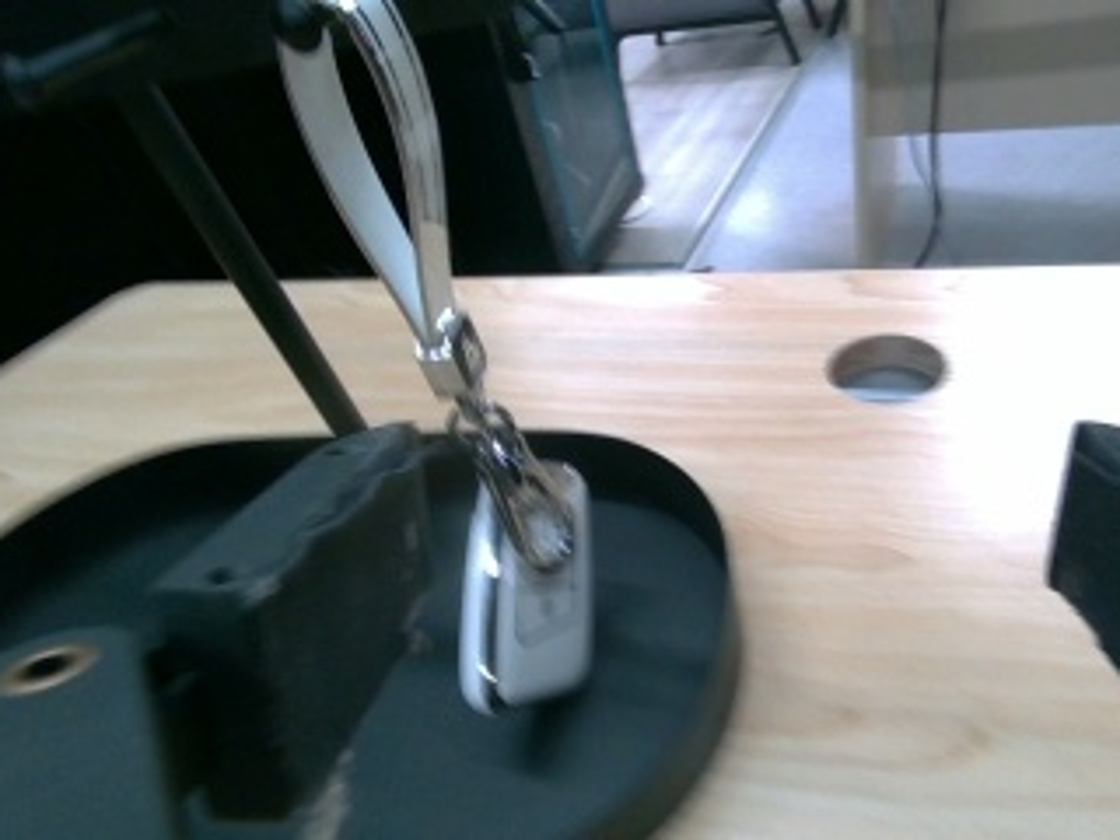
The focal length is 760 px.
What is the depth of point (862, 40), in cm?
126.6
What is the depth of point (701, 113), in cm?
274.2
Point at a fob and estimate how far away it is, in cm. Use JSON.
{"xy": [526, 603], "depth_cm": 20.6}
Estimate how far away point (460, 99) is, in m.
1.371
